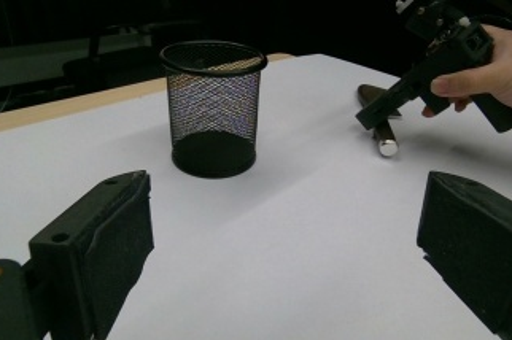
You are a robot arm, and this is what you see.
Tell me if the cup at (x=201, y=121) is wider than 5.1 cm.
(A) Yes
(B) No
(A) Yes
